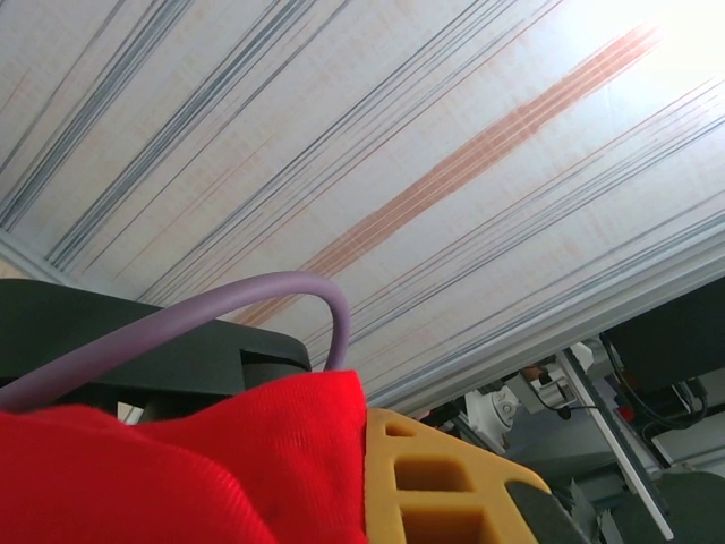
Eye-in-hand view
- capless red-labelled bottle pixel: can't see any capless red-labelled bottle
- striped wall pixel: [453, 147]
